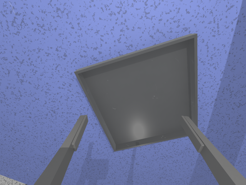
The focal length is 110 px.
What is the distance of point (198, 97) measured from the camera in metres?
0.252

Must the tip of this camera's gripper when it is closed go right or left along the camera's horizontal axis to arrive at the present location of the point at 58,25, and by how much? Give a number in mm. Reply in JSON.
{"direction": "left", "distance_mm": 117}

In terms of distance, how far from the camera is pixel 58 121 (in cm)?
27.8

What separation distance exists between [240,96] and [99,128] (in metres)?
0.333

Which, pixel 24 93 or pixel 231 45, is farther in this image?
pixel 24 93

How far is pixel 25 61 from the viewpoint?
0.699ft

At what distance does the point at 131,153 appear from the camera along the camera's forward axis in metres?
0.334

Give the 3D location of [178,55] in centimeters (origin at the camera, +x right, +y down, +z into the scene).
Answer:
(10.2, -6.7, 20.9)

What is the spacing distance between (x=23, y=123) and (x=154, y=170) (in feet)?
1.324

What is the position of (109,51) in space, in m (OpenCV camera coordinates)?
(-0.024, -0.075, 0.207)

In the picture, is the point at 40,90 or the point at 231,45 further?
the point at 40,90

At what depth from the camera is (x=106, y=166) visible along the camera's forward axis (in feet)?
1.193

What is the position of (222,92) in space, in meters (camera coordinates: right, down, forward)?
(0.216, -0.001, 0.247)

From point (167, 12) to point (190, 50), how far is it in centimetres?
7.3

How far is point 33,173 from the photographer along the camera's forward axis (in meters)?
0.376

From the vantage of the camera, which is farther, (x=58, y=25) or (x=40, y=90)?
(x=40, y=90)

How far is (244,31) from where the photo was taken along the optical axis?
19.5 centimetres

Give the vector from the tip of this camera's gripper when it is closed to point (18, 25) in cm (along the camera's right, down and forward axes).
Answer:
(-18.2, -13.5, 8.2)

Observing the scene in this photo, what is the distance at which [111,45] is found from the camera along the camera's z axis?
0.665ft

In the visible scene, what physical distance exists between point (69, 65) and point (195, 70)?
0.766 ft

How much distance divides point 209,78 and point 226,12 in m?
0.112

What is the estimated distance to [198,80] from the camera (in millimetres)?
234

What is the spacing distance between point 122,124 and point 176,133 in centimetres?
14.0

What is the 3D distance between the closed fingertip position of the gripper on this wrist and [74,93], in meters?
0.183
